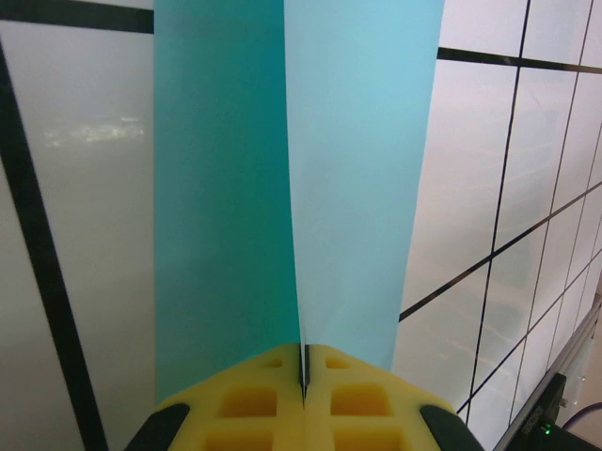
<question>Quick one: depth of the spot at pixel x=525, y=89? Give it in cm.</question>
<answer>18.7</answer>
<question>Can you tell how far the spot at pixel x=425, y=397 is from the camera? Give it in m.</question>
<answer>0.066</answer>
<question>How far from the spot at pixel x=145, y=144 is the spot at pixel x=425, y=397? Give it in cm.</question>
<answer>7.0</answer>
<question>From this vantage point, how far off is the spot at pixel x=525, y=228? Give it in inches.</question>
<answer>9.3</answer>
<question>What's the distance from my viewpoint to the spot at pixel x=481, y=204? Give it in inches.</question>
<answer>7.1</answer>
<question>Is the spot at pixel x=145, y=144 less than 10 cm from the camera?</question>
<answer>Yes</answer>
